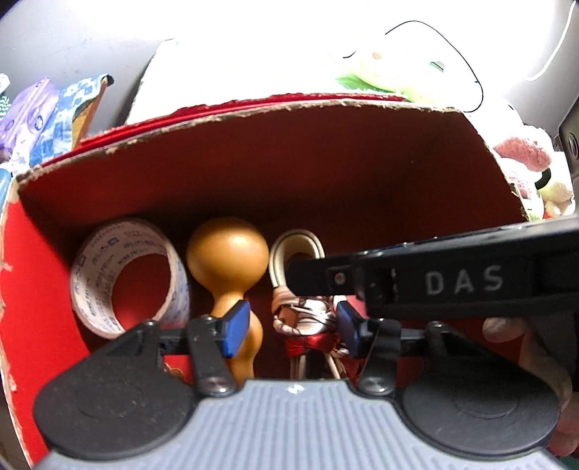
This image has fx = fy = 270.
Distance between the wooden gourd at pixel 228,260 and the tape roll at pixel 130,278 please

Roughly 10.6cm

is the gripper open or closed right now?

The gripper is open, with a gap between its two black fingers.

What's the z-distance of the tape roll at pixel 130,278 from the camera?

Roughly 20.0cm

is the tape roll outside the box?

no, it's inside

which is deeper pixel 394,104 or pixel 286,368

Pixel 286,368

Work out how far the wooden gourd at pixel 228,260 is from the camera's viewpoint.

Roughly 17.1cm

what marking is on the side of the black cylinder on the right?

white lettering, including "DA"

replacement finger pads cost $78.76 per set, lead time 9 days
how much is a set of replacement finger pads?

A set of replacement finger pads costs $78.76.

